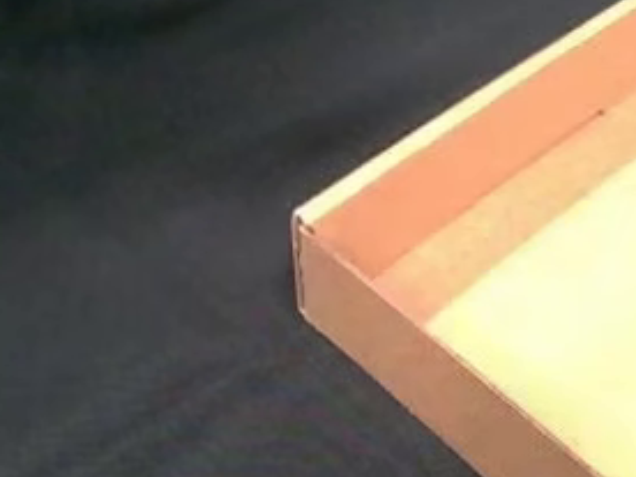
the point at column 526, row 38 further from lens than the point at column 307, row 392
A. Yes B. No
A.
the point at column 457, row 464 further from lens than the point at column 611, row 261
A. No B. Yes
A.
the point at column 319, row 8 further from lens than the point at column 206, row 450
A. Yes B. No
A.
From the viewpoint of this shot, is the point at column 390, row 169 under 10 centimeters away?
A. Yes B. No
B.
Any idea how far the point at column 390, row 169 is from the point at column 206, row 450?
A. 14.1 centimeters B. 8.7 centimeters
B.
